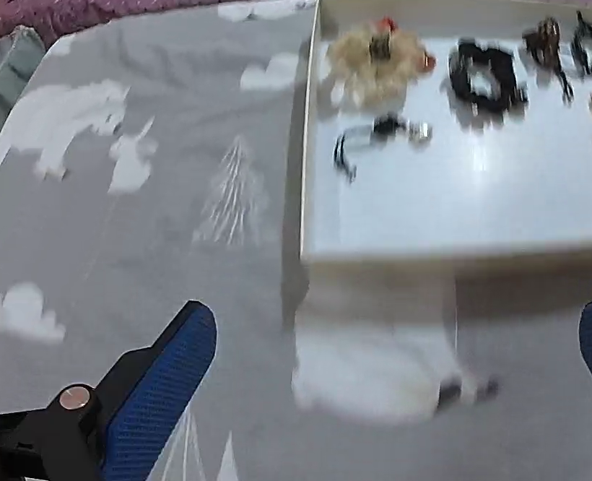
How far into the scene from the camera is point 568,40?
12.55 inches

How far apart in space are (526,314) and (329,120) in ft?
0.612

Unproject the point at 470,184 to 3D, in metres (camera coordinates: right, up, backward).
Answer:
(0.111, 0.035, -0.269)

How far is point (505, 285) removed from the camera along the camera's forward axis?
235 millimetres

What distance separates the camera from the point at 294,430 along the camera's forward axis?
21.9cm

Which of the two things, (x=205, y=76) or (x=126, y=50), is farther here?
(x=126, y=50)

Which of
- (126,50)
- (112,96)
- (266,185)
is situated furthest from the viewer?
(126,50)

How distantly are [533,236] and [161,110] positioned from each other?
29.1 cm

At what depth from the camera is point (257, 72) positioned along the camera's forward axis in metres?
0.342

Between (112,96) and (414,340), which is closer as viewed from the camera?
(414,340)

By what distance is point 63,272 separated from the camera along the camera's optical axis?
0.281 m

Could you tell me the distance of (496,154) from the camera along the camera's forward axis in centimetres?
27.7

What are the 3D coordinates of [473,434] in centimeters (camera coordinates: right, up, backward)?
(8.5, -10.3, -20.2)

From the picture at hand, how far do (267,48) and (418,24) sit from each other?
131mm

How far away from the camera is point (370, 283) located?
0.819 ft

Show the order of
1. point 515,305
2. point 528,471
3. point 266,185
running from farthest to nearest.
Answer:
point 266,185 > point 515,305 > point 528,471

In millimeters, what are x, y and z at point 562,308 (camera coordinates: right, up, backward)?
(150, -43, -222)

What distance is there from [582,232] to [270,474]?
234 mm

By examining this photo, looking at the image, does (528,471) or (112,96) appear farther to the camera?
(112,96)

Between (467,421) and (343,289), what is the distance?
100 millimetres

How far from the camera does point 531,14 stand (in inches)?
12.35

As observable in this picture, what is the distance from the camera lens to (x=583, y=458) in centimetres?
18.2

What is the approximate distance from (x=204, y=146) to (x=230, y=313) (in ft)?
0.412
